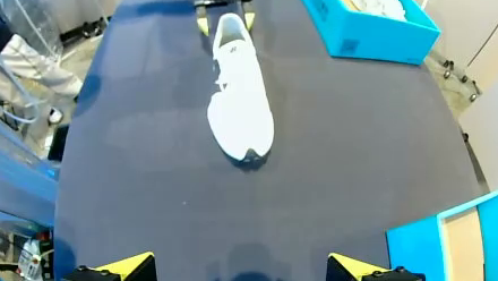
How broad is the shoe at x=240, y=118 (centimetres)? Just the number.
8.3
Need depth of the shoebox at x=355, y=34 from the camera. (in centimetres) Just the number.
42.6
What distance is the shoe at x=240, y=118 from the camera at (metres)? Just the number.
0.359
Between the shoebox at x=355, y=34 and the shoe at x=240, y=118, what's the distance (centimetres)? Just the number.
34.7
